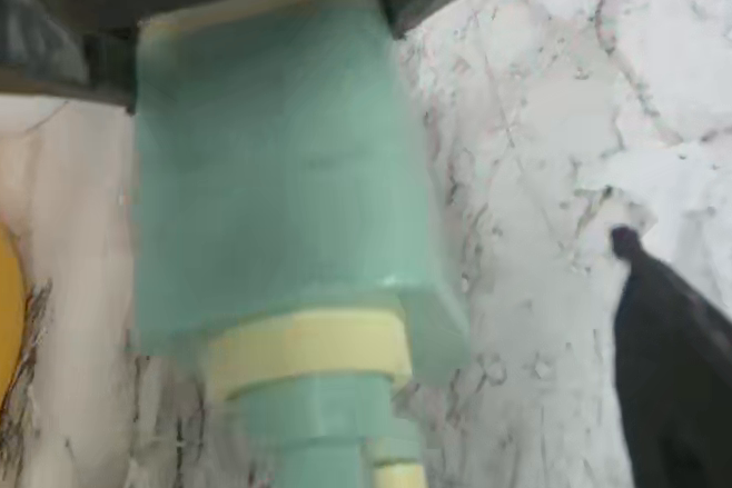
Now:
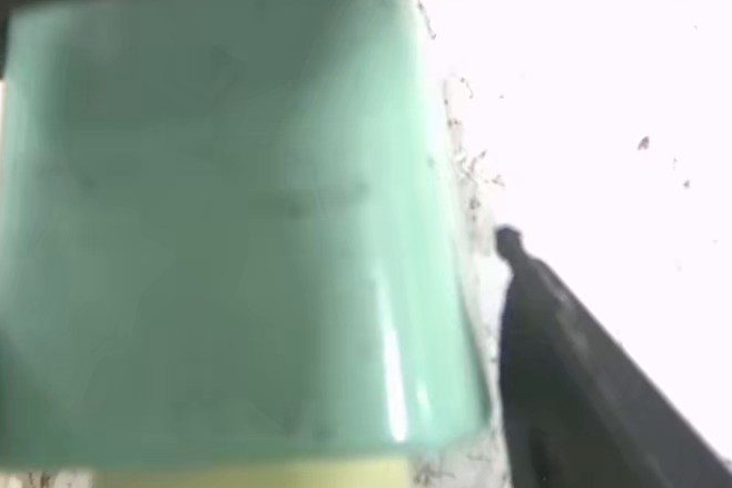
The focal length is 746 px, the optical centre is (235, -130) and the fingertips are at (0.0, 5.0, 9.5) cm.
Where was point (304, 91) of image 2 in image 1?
[329, 98]
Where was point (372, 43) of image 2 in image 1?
[374, 63]
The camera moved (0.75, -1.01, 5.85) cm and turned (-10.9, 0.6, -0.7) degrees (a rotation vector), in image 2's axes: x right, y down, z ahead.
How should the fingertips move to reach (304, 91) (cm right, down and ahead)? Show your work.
Same point in image 1: (329, 98)
Lens distortion: small
Without the rotation = (329, 98) rotated by (10.9, -0.6, 0.7) degrees = (316, -50)
Shift in y = -50 - 91 = -141 px
Pixels from centre = -50 - (-130) = 80 px
Depth = (focal length · move down - pixels from centre · move ahead) / shift = (746 · (-1.01) - 80 · 5.85) / (-141) = (-753.46 - 468) / (-141) = -1221.46 / (-141) = 8.7 cm
Right of the camera ≈ 0.8 cm
Down from the camera ≈ 2.4 cm
From the fingertips = (right, down, depth) - fingertips = (0.8, 2.4, 8.7) - (0.0, 5.0, 9.5) = (0.8, -2.6, -0.8) cm
Between the fingers? no
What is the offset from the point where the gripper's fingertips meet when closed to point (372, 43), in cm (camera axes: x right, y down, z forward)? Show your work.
Same point in image 1: (374, 63)
Lens distortion: small
Without the rotation = (374, 63) rotated by (10.9, -0.6, 0.7) degrees = (360, -82)
Shift in y = -82 - 43 = -125 px
Pixels from centre = -82 - (-130) = 48 px
Depth = (focal length · move down - pixels from centre · move ahead) / shift = (746 · (-1.01) - 48 · 5.85) / (-125) = (-753.46 - 280.8) / (-125) = -1034.26 / (-125) = 8.3 cm
Right of the camera = (x - centre x) · depth / focal length = (372 - 235) · 8.3 / 746 = 1.5 cm
Down from the camera = (y - centre y) · depth / focal length = (43 - (-130)) · 8.3 / 746 = 1.9 cm
From the fingertips = (right, down, depth) - fingertips = (1.5, 1.9, 8.3) - (0.0, 5.0, 9.5) = (1.5, -3.1, -1.2) cm
Between the fingers? no
